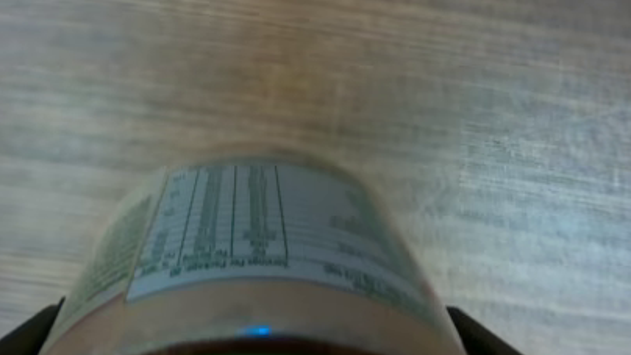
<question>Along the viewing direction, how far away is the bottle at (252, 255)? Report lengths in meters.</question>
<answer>Roughly 0.072 meters from the viewpoint.</answer>
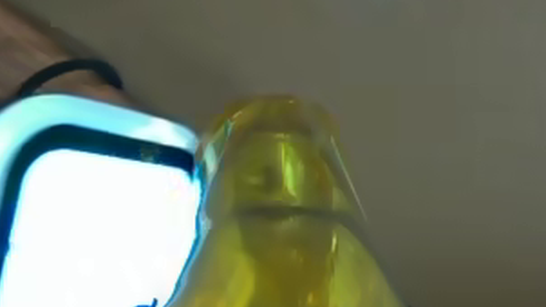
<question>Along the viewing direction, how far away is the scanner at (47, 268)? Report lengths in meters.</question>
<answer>Roughly 0.157 meters from the viewpoint.</answer>
